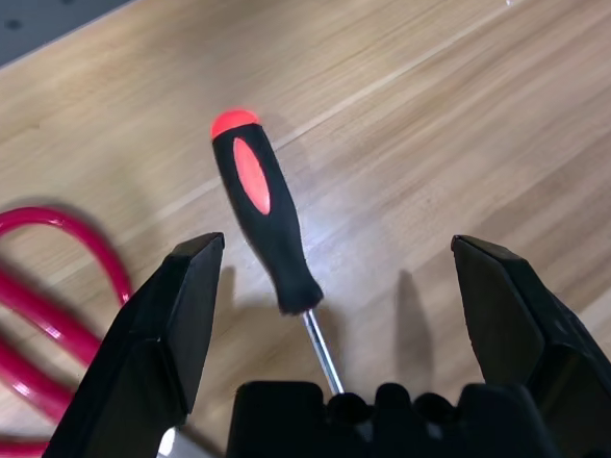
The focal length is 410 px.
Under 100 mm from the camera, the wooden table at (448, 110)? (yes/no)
no
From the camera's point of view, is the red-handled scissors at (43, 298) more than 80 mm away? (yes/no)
yes
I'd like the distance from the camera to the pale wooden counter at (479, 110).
188 mm
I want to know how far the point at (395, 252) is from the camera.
176 mm
